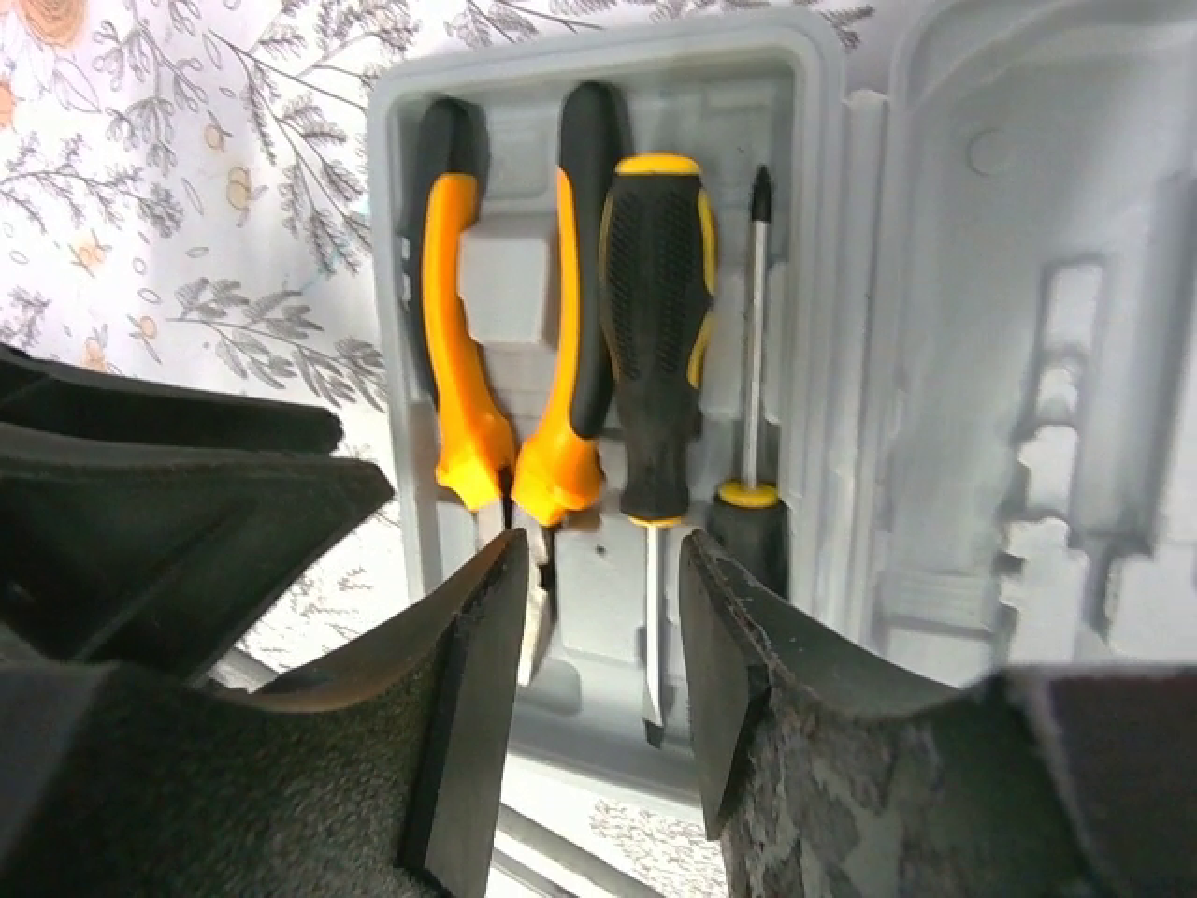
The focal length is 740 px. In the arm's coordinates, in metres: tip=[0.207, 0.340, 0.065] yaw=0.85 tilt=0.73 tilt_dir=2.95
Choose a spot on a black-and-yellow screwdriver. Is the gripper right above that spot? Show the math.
Black-and-yellow screwdriver: pixel (659, 223)
Spot straight below the gripper: (659, 502)
Gap right in the image ≈ 0.003 m
Gap up in the image ≈ 0.064 m
Image right, in the arm's axes = (cos(yaw), sin(yaw)) = (cos(0.85), sin(0.85)) = (0.660, 0.751)
Image up, in the arm's axes = (-sin(yaw), cos(yaw)) = (-0.751, 0.660)
Move = gap right * image right + gap up * image up = 0.003 * (0.660, 0.751) + 0.064 * (-0.751, 0.660) = (-0.046, 0.044) m
Goal = tip + move = (0.207, 0.340) + (-0.046, 0.044) = (0.161, 0.384) m
Distance to move = sqrt((-0.046)^2 + 0.044^2) = 0.064 m
Lined up (within 0.02 m)? 0.064 >= 0.02, so no
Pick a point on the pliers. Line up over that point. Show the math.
Pliers: pixel (554, 472)
Spot straight below the gripper: (659, 502)
Gap right in the image ≈ -0.030 m
Gap up in the image ≈ 0.003 m
Image right, in the arm's axes = (cos(yaw), sin(yaw)) = (cos(0.85), sin(0.85)) = (0.660, 0.751)
Image up, in the arm's axes = (-sin(yaw), cos(yaw)) = (-0.751, 0.660)
Move = gap right * image right + gap up * image up = -0.030 * (0.660, 0.751) + 0.003 * (-0.751, 0.660) = (-0.022, -0.021) m
Goal = tip + move = (0.207, 0.340) + (-0.022, -0.021) = (0.185, 0.319) m
Distance to move = sqrt((-0.022)^2 + (-0.021)^2) = 0.030 m
Lined up before moving (within 0.02 m)? 0.030 >= 0.02, so no
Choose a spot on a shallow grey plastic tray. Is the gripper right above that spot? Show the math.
Shallow grey plastic tray: pixel (982, 391)
Spot straight below the gripper: (659, 502)
Gap right in the image ≈ 0.068 m
Gap up in the image ≈ 0.027 m
Image right, in the arm's axes = (cos(yaw), sin(yaw)) = (cos(0.85), sin(0.85)) = (0.660, 0.751)
Image up, in the arm's axes = (-sin(yaw), cos(yaw)) = (-0.751, 0.660)
Move = gap right * image right + gap up * image up = 0.068 * (0.660, 0.751) + 0.027 * (-0.751, 0.660) = (0.025, 0.069) m
Goal = tip + move = (0.207, 0.340) + (0.025, 0.069) = (0.232, 0.409) m
Distance to move = sqrt(0.025^2 + 0.069^2) = 0.073 m
Lined up (within 0.02 m)? 0.073 >= 0.02, so no
